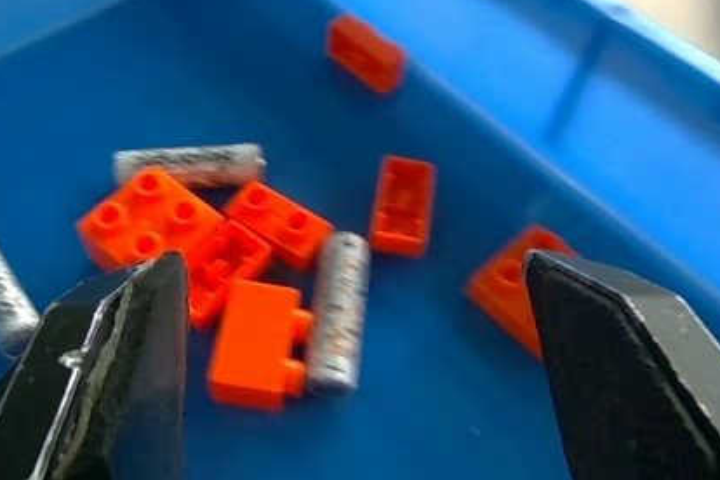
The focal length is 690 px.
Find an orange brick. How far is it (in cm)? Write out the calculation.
Location: (152, 216)
Edge pixels: (98, 263), (190, 191)
Apparent span = sqrt((190 - 98)^2 + (263 - 191)^2) = 117 px
Actual span ≈ 3.4 cm
Distance = focal length * actual span / apparent span = 690 * 3.4 / 117 = 20.1 cm
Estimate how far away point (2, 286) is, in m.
0.193
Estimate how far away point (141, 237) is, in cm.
19.4
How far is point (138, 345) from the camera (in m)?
0.072
